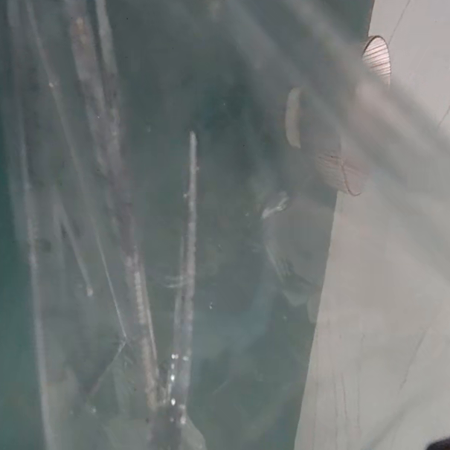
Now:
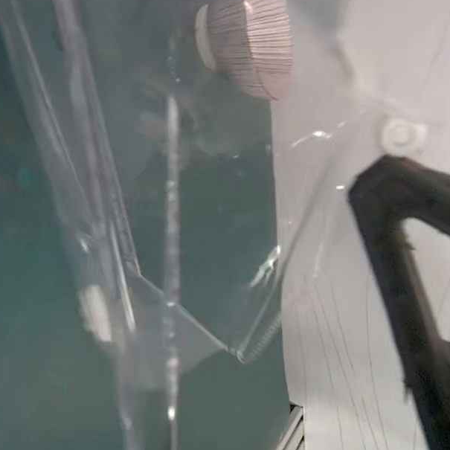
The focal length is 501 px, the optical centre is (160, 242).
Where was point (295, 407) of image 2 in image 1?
out of view
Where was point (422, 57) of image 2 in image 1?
out of view
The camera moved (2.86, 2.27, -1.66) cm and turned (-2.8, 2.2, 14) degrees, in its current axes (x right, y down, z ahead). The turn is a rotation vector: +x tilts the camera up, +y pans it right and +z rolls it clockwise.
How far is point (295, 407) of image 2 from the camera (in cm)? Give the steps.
In image 1: out of view, so can't triangulate
Estimated depth ~ 66.7 cm
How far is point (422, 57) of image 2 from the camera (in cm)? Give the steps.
In image 1: out of view, so can't triangulate
Estimated depth ~ 53.4 cm
